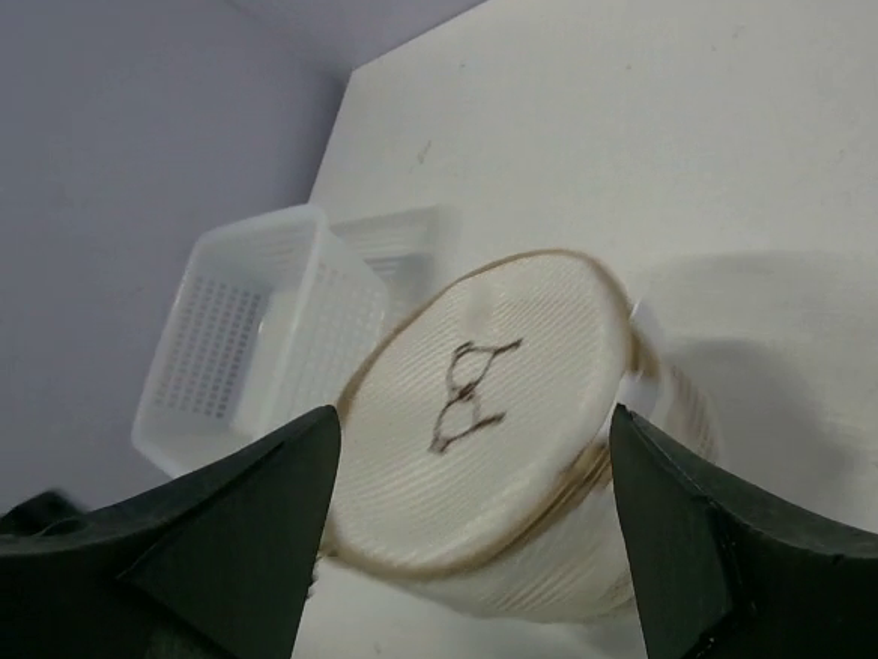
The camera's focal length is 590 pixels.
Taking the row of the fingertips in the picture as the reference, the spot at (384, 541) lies below it.
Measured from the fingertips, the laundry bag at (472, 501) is 0.079 meters away.
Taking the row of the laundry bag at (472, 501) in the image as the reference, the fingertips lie above it.
